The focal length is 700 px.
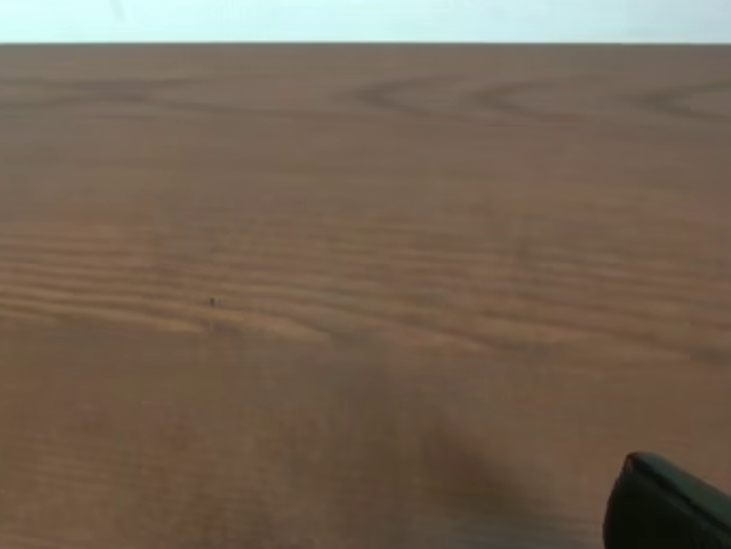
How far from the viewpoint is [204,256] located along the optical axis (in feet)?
1.229

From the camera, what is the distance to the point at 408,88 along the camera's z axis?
52.5 cm

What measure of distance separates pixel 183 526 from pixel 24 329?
14.1 centimetres

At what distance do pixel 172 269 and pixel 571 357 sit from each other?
0.665 ft

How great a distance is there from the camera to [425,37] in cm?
61.3

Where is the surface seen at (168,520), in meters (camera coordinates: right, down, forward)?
(-0.074, 0.092, 0.258)

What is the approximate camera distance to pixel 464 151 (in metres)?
0.458

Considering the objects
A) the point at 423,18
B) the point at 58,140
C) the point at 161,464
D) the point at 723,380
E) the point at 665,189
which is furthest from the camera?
the point at 423,18

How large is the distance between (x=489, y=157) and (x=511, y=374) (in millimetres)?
179

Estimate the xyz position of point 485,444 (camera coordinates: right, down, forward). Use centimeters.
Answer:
(4.7, 6.8, 28.9)

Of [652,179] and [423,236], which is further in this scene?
[652,179]

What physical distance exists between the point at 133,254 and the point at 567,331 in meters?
0.227

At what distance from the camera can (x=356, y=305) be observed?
347 millimetres

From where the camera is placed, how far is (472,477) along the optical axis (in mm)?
277

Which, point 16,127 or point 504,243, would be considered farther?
point 16,127

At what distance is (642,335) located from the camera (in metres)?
0.336

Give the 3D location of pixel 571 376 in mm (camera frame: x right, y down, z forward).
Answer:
(88, 44, 316)

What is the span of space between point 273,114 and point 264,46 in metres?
0.125

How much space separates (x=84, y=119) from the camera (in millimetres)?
492

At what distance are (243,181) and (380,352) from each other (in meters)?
0.164

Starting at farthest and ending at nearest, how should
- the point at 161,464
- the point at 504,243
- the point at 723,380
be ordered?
the point at 504,243 → the point at 723,380 → the point at 161,464

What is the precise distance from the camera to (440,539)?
257 mm

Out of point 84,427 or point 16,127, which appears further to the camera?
point 16,127
